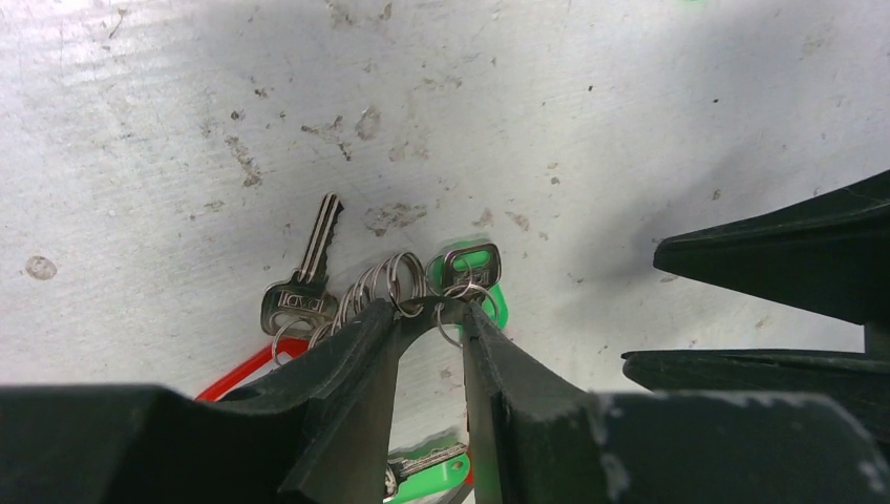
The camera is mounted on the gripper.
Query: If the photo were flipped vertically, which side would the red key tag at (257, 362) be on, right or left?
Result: left
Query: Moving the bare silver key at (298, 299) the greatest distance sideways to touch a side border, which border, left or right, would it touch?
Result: right
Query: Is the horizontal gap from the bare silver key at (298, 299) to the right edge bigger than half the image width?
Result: yes
